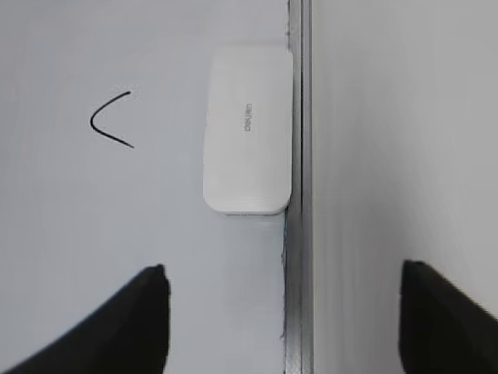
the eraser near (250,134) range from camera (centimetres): 35.2
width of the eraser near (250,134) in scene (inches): 2.5
